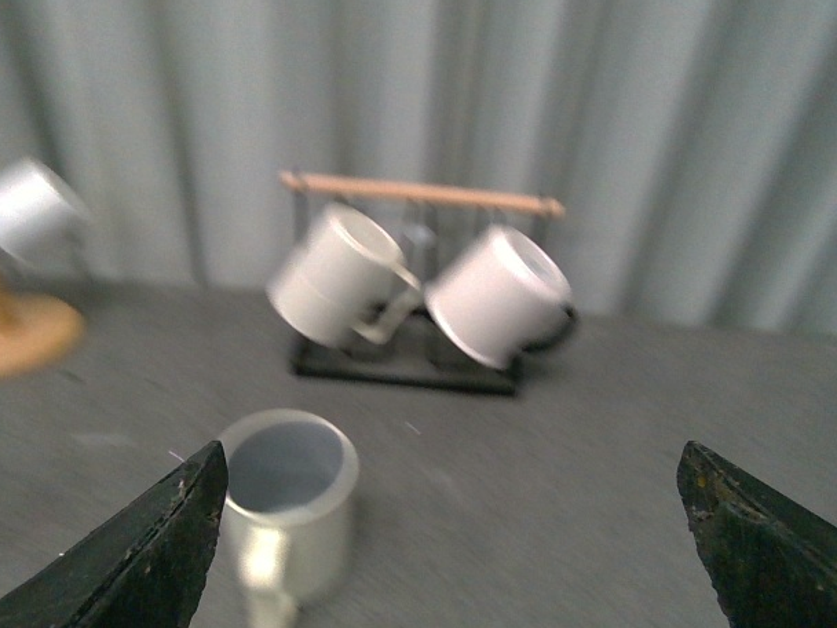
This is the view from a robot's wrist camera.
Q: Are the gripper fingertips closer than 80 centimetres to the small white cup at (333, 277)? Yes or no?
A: yes
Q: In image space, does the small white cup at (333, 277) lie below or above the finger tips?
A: above
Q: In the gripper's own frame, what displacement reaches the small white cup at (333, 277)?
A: left: 6.2 centimetres; down: 11.9 centimetres; forward: 33.9 centimetres
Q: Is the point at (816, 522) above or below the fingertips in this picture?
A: below
